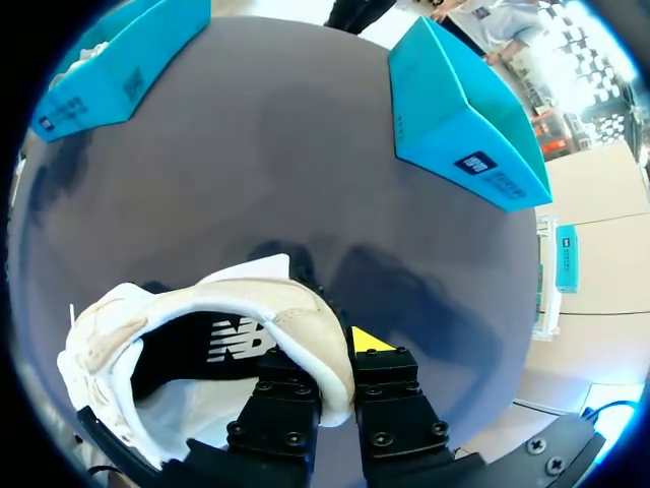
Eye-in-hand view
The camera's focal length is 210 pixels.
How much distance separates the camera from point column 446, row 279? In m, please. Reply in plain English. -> The z-distance from the camera to point column 446, row 279 is 0.301 metres.
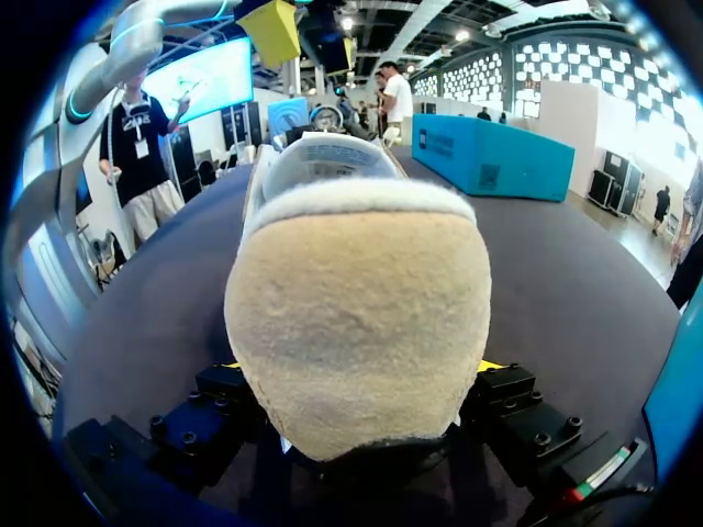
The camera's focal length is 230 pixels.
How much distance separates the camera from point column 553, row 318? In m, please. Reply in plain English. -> The z-distance from the camera to point column 553, row 318 is 0.148 metres.
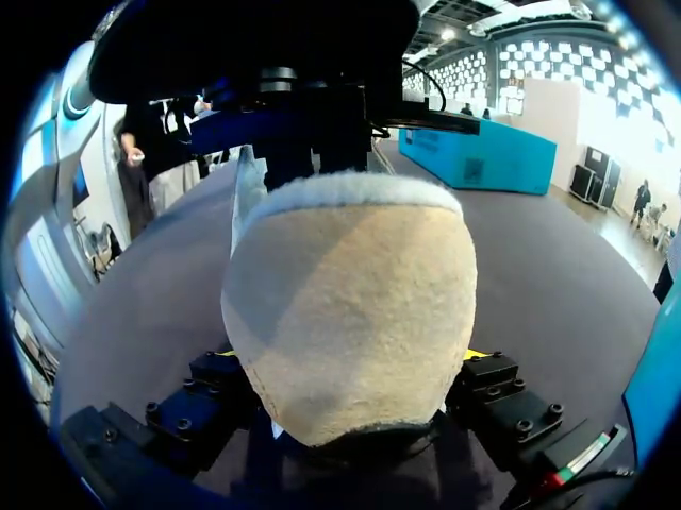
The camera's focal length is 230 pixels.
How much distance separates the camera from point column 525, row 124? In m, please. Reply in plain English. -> The z-distance from the camera to point column 525, row 124 is 3.643 metres.
